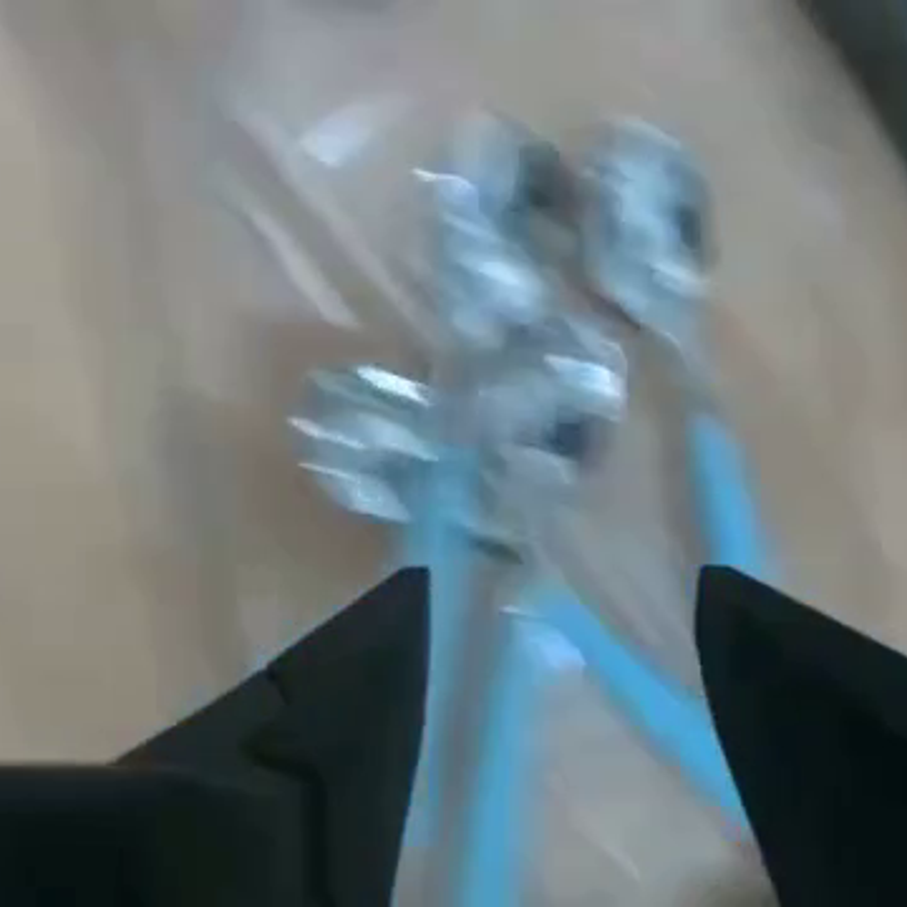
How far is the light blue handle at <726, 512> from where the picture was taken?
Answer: about 7.9 in
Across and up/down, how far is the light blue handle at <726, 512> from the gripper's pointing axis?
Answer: right 1.9 in / down 1.1 in
